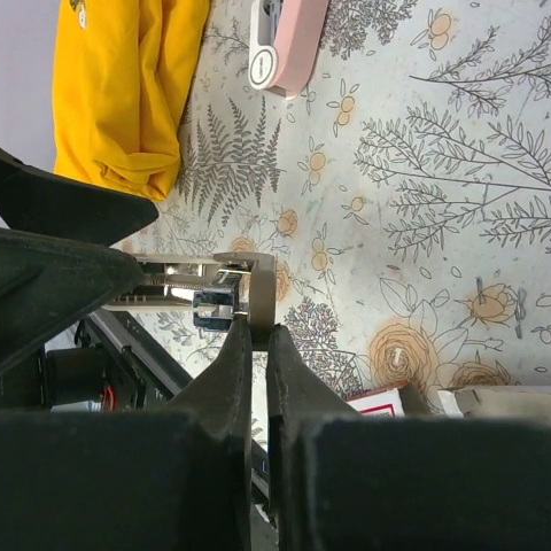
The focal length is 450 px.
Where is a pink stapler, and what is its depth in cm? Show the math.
Position in the image: (285, 25)
Edge pixels: (249, 46), (317, 49)
Apparent size = √((317 − 249)² + (49 − 46)²) = 68 px
True size ≈ 4.3 cm
Distance from the camera = focal length × true size / apparent size = 450 × 4.3 / 68 = 28.5 cm
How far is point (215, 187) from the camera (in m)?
0.36
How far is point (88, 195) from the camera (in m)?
0.25
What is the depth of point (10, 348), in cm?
16.6
